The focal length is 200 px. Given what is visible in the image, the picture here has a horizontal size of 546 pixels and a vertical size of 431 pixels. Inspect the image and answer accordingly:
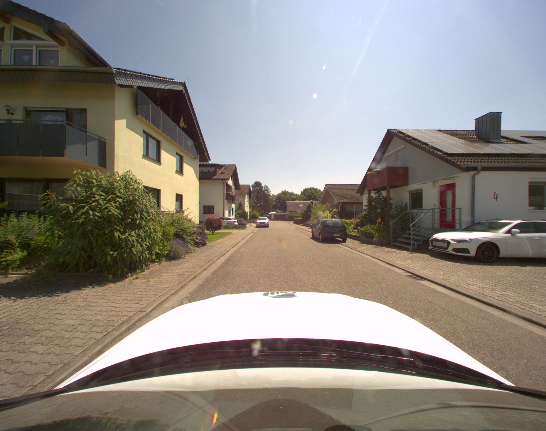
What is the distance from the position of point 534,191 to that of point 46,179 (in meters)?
20.7

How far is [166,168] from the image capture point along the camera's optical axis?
1251 cm

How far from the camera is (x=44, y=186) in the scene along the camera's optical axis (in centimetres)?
859

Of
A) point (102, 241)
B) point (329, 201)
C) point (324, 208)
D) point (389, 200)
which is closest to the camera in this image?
point (102, 241)

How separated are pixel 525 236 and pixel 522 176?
4.23 meters

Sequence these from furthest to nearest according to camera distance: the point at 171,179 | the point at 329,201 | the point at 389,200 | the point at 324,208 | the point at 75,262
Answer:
the point at 329,201 → the point at 324,208 → the point at 389,200 → the point at 171,179 → the point at 75,262

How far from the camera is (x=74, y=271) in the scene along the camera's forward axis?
194 inches

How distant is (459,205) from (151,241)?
12.3m

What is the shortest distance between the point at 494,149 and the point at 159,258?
15275 millimetres

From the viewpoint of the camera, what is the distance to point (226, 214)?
94.7 ft

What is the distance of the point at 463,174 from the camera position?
29.6 ft

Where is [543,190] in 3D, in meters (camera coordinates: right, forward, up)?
(11.91, 9.13, 1.05)

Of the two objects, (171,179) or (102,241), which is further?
(171,179)

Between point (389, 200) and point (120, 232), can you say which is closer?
point (120, 232)

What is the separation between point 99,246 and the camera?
495 centimetres

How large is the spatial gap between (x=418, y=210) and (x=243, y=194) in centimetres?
3901

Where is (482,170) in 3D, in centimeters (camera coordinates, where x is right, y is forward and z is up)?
(901, 894, 189)

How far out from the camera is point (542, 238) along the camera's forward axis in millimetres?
6700

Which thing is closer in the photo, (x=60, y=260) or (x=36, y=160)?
(x=60, y=260)

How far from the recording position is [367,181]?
15126 mm

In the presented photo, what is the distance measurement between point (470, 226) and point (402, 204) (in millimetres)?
5049

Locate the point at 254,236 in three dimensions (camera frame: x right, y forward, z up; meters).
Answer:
(-1.66, 15.22, -1.63)

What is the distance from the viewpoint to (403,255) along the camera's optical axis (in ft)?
25.6
